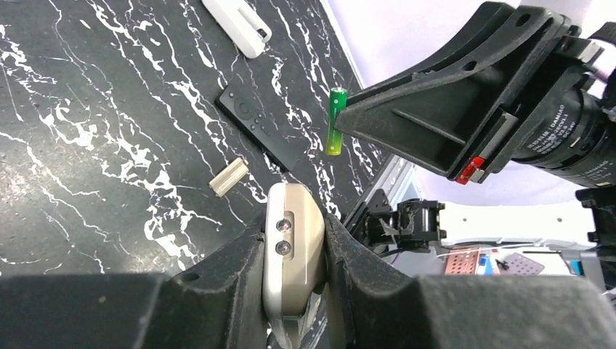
Question: Point <67, 173> to the remote at pixel <293, 251>, how far? Report lengths in mm. Roughly is fine. Spell it out.
Answer: Two hundred seventy-seven millimetres.

Question: The remote at pixel <293, 251> nearer to the lens than point <270, 102>? True or false?
Answer: True.

Question: Give me the depth of point <46, 260>. Report lengths in mm. Roughly is fine. Spell it out.
Answer: Two hundred sixty-one millimetres.

